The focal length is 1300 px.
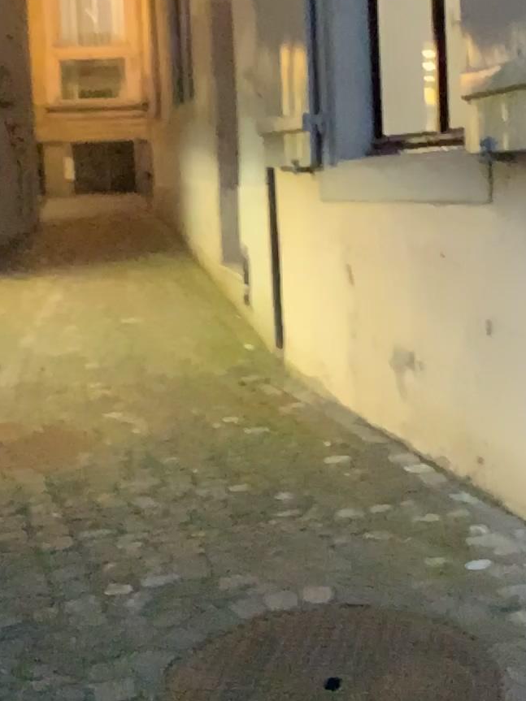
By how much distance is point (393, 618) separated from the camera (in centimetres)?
315

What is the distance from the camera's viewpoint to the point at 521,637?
9.84ft

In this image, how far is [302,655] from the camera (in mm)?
3012

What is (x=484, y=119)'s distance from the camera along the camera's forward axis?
11.3 feet

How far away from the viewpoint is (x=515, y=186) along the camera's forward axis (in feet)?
11.4

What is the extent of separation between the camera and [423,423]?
4381 millimetres

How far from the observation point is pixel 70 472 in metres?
4.38

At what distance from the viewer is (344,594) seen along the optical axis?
130 inches
